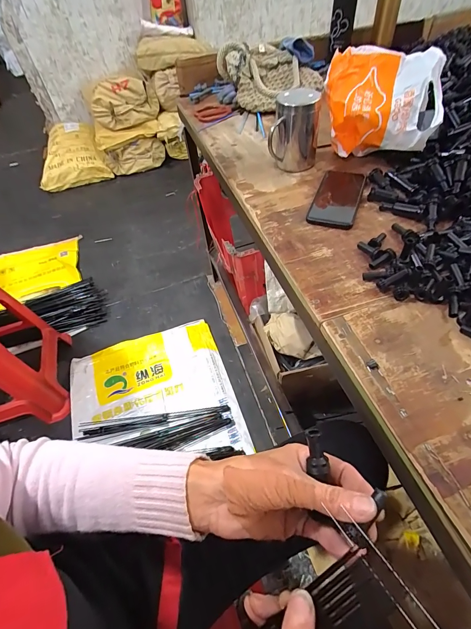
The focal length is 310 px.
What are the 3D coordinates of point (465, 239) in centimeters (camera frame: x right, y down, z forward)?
(31.8, -10.3, 43.5)

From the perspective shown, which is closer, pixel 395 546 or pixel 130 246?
pixel 395 546

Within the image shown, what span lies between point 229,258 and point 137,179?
151.6cm

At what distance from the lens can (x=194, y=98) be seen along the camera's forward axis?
875mm

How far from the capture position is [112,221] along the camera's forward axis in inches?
72.04

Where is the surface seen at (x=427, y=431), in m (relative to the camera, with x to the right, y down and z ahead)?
(0.185, 0.113, 0.303)

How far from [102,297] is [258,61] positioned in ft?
3.467

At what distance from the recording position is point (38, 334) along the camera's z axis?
4.234ft

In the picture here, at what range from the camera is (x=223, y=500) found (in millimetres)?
240

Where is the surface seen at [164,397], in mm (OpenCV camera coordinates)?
(-254, 297, 1126)

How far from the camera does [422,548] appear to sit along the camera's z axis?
80.4 centimetres

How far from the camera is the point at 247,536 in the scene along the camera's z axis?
0.804 ft

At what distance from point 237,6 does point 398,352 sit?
2.430 metres

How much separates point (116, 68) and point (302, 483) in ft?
9.047

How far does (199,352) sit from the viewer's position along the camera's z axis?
47.89 inches

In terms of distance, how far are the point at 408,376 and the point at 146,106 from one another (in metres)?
2.093

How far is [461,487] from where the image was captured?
0.272 metres

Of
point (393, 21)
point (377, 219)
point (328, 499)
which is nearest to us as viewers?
point (328, 499)

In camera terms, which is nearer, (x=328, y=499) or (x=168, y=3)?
(x=328, y=499)

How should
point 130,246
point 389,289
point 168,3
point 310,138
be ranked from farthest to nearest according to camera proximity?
point 168,3 > point 130,246 > point 310,138 > point 389,289

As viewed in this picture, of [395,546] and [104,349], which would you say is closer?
[395,546]

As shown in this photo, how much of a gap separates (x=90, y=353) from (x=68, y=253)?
0.649 metres

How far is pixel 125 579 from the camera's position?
0.339m
